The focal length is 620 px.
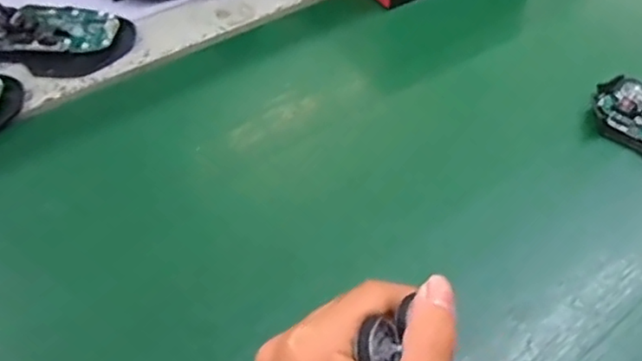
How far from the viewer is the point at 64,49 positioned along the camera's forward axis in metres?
0.450

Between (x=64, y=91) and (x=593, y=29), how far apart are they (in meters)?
0.485

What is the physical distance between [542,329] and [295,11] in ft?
0.996

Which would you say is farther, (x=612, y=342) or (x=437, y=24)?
(x=437, y=24)

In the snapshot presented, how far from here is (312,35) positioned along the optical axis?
495 millimetres

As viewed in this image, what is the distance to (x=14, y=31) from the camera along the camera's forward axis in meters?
0.456

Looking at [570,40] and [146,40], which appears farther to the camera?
[570,40]

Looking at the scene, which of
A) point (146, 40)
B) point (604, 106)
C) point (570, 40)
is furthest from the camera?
point (570, 40)

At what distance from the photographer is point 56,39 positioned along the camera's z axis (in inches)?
17.92

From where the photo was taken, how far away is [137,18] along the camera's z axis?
18.98 inches

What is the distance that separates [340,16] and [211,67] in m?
0.110

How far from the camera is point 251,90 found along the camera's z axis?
489 mm

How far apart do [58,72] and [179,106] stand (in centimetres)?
8.4

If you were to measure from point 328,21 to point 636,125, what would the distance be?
245 mm

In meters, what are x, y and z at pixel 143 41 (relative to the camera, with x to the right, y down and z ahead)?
(-0.130, -0.103, 0.468)

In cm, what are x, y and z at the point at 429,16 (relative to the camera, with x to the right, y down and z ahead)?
(9.0, -13.7, 50.8)

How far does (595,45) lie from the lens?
0.594m

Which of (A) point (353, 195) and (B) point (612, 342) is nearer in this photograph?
(B) point (612, 342)

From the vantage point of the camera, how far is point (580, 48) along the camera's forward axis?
578 mm

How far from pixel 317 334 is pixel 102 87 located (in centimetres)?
28.1

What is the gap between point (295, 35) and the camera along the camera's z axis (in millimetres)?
494

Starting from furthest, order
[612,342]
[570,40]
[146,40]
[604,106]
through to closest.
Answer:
[570,40]
[146,40]
[604,106]
[612,342]

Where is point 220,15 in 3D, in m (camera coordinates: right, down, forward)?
(-0.078, -0.130, 0.494)
